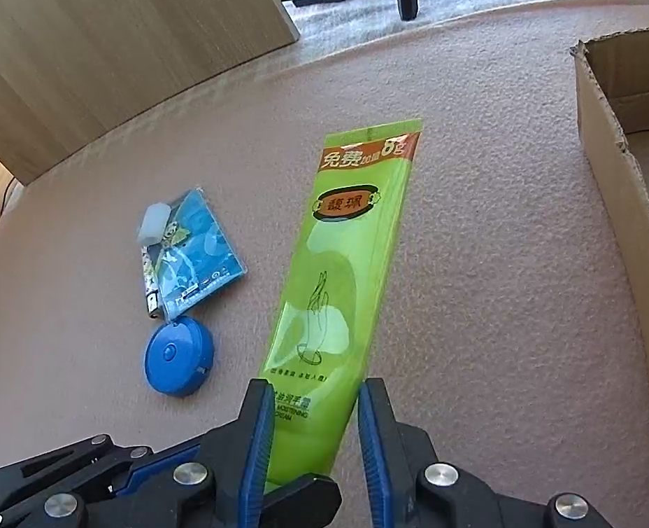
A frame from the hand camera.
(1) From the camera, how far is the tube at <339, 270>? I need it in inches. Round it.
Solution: 6in.
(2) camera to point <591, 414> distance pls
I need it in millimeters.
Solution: 143mm.
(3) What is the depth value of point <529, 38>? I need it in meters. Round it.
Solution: 0.24m.
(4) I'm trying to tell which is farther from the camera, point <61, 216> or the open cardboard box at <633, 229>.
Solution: Point <61, 216>.
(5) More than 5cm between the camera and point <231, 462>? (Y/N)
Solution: Y.
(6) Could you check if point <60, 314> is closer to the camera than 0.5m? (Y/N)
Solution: Y.
